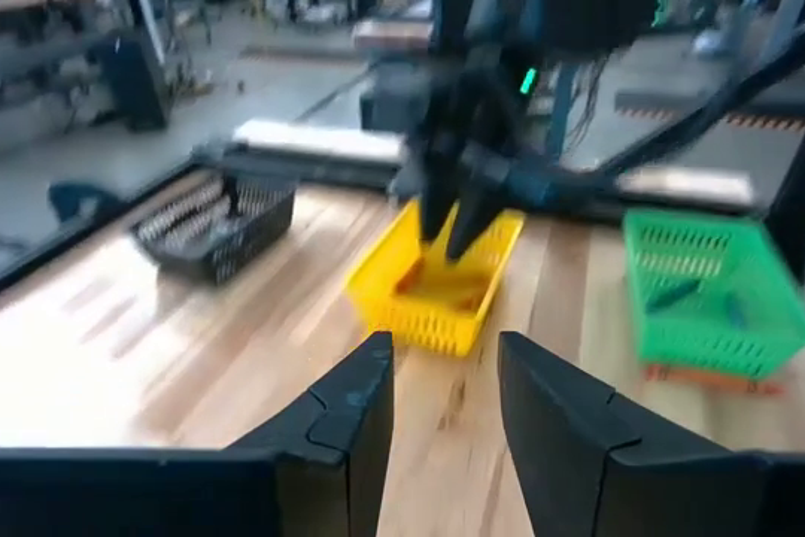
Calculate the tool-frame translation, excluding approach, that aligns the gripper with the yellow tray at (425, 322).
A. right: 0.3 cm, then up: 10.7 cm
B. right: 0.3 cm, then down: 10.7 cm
B
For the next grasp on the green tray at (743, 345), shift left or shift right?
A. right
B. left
A
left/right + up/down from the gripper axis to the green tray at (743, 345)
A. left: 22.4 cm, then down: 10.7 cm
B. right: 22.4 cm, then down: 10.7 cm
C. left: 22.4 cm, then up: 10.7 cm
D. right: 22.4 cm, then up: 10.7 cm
B
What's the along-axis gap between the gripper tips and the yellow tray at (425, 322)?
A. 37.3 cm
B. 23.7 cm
B
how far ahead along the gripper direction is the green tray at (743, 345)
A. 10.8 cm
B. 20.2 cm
B
